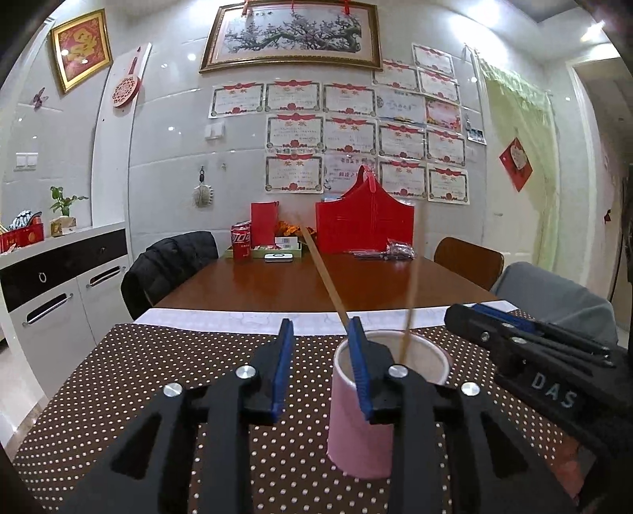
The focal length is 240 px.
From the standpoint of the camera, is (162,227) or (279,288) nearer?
(279,288)

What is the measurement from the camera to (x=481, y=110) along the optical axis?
102.0 cm

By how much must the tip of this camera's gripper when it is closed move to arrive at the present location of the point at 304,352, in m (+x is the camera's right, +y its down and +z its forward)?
(-0.020, 0.087, 0.194)

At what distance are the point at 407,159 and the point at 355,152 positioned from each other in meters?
0.269

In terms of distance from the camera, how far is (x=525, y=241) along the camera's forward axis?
137.8cm

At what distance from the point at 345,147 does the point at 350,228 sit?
42.0cm

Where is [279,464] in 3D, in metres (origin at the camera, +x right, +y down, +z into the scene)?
(-0.033, 0.169, 0.153)

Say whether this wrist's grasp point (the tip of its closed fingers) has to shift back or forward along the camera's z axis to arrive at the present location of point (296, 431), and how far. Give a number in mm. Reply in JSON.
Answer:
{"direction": "forward", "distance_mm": 61}

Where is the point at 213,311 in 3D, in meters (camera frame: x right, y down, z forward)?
(-0.199, 0.088, 0.423)

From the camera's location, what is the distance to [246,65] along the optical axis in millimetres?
893

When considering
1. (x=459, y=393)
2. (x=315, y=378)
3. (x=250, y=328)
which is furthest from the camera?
(x=250, y=328)

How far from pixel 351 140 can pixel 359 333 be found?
114.0cm

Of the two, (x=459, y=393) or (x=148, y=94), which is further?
(x=148, y=94)

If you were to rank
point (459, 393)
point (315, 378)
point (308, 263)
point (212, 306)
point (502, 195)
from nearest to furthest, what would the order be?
point (459, 393) → point (315, 378) → point (212, 306) → point (308, 263) → point (502, 195)

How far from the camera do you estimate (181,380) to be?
24.0 centimetres

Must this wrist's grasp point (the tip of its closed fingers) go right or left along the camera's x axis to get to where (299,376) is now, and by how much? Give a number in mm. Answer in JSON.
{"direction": "left", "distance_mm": 23}

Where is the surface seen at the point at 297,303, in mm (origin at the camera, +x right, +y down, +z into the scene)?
(-43, 79, 489)

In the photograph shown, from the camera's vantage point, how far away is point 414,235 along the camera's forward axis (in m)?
1.187

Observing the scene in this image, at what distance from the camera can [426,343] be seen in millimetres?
163

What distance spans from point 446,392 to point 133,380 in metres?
0.329

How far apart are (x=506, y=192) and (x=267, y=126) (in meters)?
1.578

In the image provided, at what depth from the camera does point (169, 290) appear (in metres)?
0.597

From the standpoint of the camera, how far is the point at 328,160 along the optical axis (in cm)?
107.2

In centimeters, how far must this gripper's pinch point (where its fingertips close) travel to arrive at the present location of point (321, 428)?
14.0

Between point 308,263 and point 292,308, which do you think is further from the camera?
point 308,263

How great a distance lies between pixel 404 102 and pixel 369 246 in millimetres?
804

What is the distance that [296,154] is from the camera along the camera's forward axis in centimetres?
105.4
